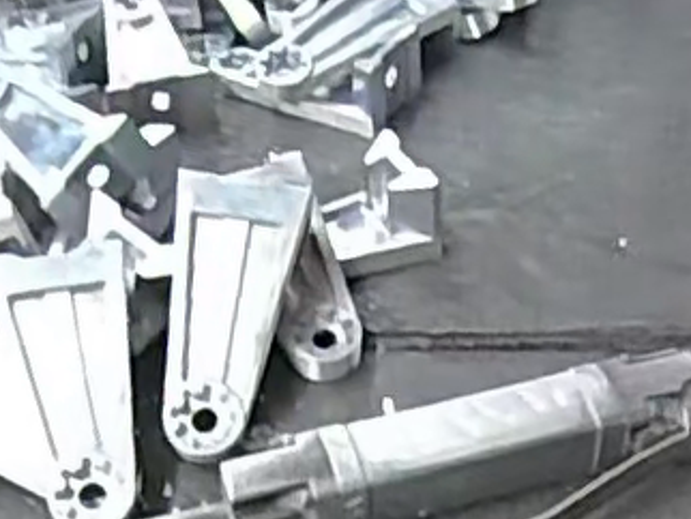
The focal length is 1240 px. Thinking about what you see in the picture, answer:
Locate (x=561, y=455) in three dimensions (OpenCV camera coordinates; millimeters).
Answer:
(63, 57, 355)

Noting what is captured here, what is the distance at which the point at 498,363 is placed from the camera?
1.337 ft

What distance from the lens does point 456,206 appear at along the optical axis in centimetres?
47.9

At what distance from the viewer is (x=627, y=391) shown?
35.9 cm

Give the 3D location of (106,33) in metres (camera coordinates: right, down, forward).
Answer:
(-0.112, -0.105, 0.591)

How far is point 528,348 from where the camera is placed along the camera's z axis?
41.0 centimetres

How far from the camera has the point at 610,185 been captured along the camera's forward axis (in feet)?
1.59

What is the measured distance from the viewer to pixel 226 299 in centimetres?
39.5

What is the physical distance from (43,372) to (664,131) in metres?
0.27

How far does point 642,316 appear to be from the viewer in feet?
1.35

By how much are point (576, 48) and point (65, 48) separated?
9.20 inches

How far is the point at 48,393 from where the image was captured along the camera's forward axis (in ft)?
1.20

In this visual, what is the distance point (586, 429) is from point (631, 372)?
0.02 meters

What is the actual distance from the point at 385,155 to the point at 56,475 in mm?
175

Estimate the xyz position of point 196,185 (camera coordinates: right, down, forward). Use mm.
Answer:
(-49, -24, 410)

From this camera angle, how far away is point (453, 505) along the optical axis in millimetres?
358

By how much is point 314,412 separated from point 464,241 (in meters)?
0.10
